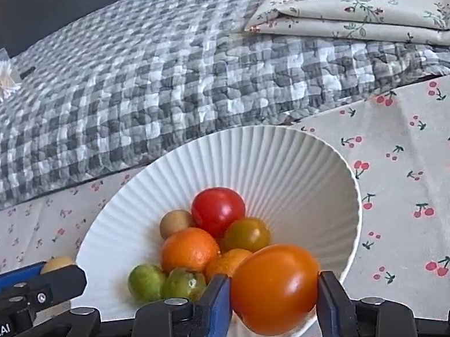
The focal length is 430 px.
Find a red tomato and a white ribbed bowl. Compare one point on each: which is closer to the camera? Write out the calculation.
Red tomato: pixel (273, 286), depth ≈ 12.8 cm
White ribbed bowl: pixel (292, 180), depth ≈ 31.0 cm
Depths: 12.8 < 31.0
Closer: red tomato
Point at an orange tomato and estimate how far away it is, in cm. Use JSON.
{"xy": [189, 247], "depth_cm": 27.8}
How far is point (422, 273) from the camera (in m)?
0.250
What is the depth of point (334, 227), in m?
0.257
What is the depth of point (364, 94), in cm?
36.4
